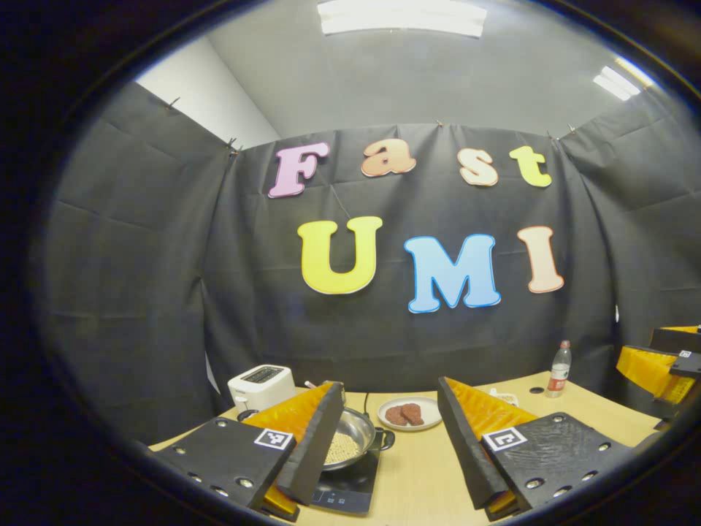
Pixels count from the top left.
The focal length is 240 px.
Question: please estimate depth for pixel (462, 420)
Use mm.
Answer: Its depth is about 77 millimeters.

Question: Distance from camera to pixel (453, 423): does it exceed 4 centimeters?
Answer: Yes

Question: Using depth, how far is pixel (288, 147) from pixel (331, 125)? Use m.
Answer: Looks like 1.525 meters.

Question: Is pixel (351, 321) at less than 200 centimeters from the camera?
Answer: Yes

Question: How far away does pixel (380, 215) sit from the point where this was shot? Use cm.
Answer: About 95.1 centimeters.

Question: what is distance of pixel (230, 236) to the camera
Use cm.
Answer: That's 103.1 centimeters.

